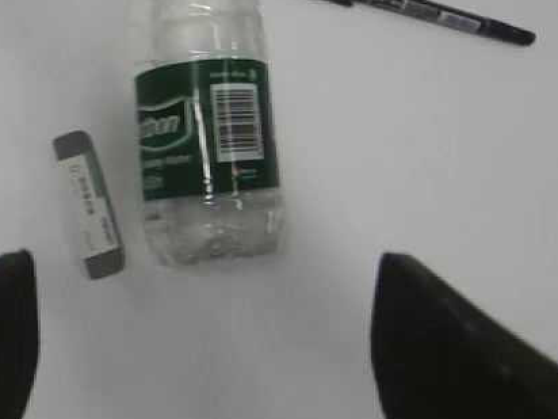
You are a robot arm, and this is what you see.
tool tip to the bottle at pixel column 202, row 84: 14.4 centimeters
